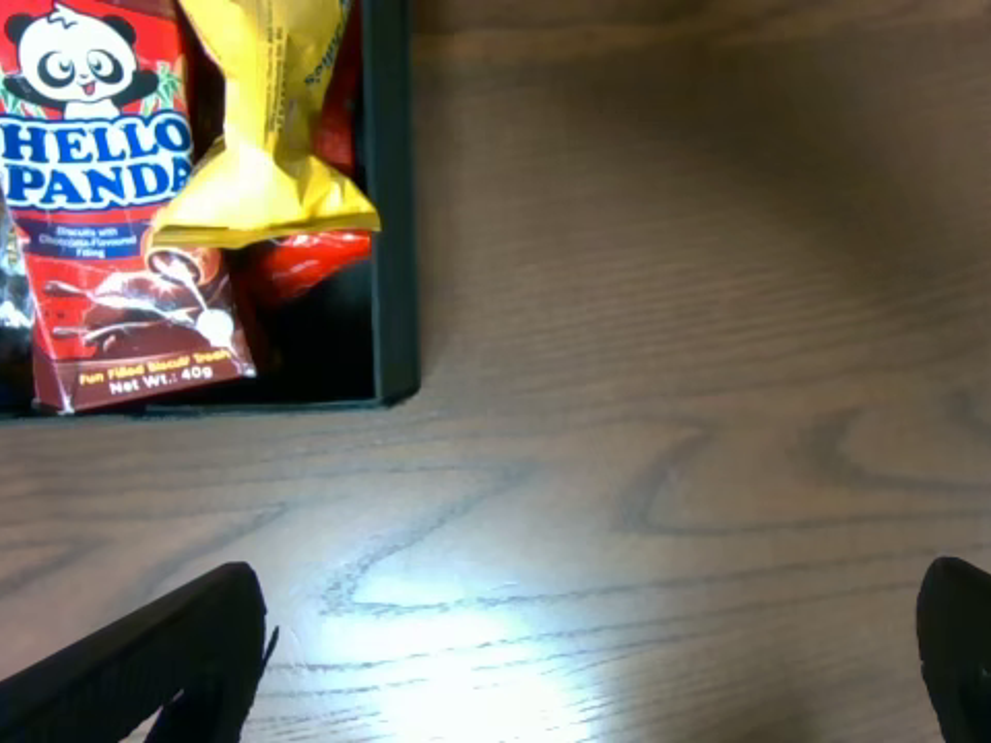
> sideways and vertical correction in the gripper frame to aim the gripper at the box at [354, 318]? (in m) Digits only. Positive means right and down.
-0.102, 0.033
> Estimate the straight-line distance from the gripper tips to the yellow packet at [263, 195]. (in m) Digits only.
0.165
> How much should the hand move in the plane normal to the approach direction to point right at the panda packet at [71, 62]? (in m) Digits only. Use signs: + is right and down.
-0.151, -0.072
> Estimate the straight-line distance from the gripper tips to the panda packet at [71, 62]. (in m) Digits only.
0.220
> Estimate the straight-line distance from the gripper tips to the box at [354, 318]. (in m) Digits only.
0.234
